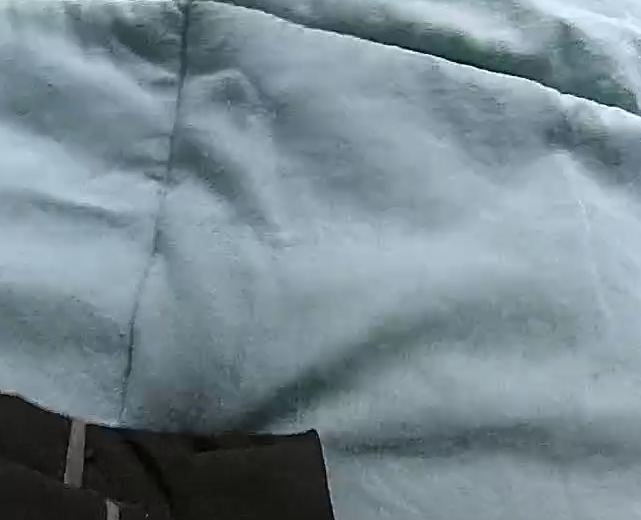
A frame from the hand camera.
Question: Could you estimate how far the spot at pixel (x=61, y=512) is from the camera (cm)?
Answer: Roughly 9.5 centimetres

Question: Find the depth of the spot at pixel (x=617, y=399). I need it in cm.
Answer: Roughly 12.2 centimetres

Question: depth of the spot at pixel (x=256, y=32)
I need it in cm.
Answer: Roughly 15.0 centimetres

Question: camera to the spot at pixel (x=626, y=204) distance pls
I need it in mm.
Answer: Roughly 143 millimetres

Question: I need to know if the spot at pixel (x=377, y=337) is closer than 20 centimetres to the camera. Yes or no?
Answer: Yes

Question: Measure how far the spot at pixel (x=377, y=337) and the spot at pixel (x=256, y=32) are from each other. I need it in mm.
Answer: Roughly 85 millimetres

